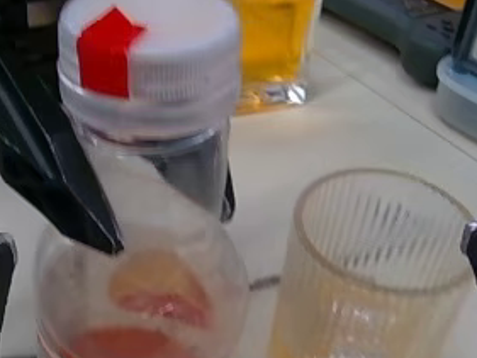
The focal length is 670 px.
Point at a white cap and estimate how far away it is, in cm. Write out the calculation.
Location: (146, 44)
Edges: (60, 59), (238, 59)
Span in pixels = 238 − 60 = 178 px
Actual span ≈ 3.6 cm
Distance from the camera = focal length × actual span ÷ span in pixels = 670 × 3.6 ÷ 178 = 13.6 cm
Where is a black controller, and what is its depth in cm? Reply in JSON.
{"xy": [418, 24], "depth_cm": 48.3}
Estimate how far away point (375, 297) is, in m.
0.22
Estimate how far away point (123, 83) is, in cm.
13.0
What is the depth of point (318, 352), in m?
0.25
